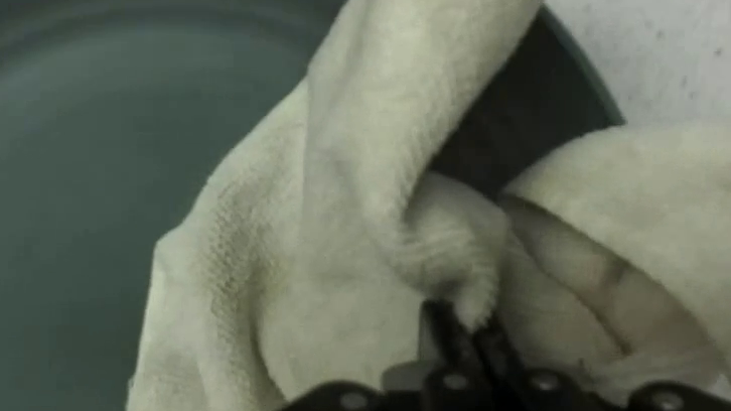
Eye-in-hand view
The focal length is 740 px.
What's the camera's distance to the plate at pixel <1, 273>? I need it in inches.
7.9 in
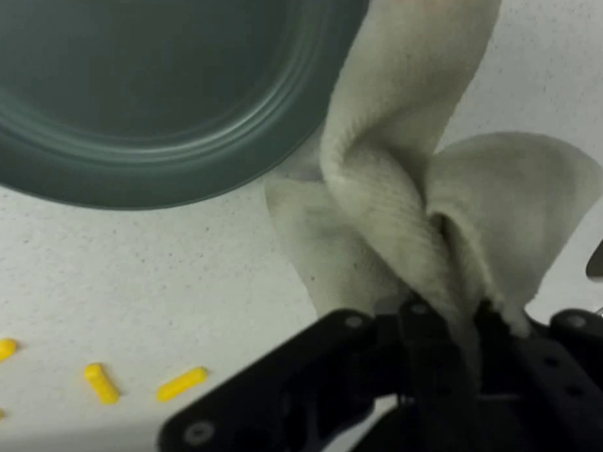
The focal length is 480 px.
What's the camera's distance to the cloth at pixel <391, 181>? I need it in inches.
6.0 in
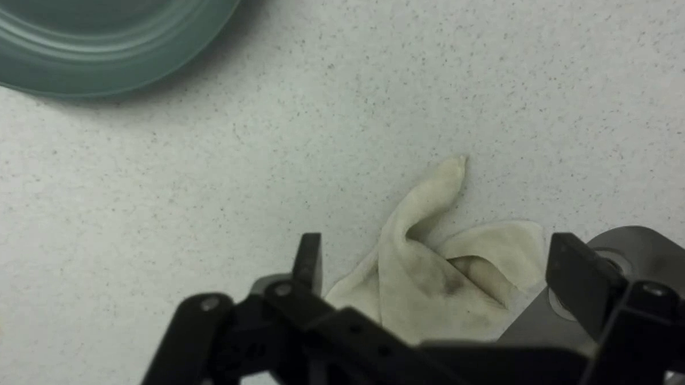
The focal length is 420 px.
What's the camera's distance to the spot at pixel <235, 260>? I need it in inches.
13.6 in
